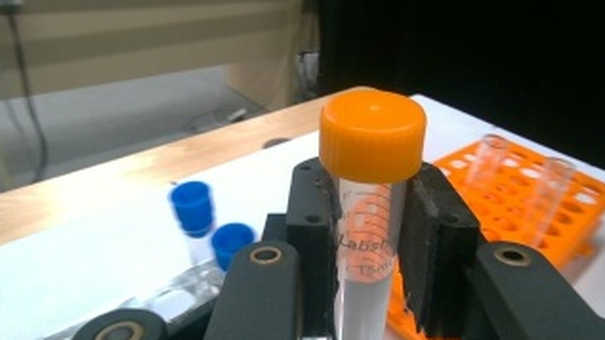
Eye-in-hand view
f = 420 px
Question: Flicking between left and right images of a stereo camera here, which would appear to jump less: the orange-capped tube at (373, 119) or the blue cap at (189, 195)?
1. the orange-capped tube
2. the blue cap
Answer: 2

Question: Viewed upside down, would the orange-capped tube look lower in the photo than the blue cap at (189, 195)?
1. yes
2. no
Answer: 1

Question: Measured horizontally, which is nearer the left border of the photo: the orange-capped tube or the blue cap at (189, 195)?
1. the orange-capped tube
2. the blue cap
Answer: 2

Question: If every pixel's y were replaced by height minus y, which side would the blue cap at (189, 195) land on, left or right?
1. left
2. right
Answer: 1

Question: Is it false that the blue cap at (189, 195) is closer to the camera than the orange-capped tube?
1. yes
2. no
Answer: 1

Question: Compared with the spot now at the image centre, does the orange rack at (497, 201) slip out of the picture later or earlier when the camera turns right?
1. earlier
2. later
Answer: 2

